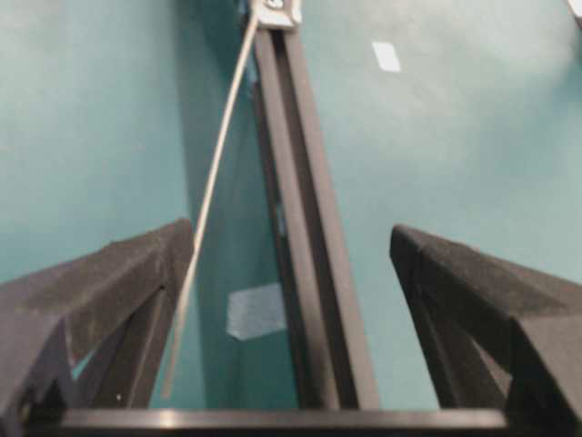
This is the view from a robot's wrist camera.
Distance of the spot at (138, 259) from the lens? Report lengths in centimeters.
11.3

Distance of the spot at (208, 116) from the lens? Report lengths in centimeters.
25.2

Distance of the spot at (195, 182) from the lens? Report lengths in centimeters.
23.4

Distance of the spot at (347, 272) from the lens? Report lengths in centimeters.
18.9

Distance of the spot at (327, 269) from the lens? Report lengths in centimeters.
19.1

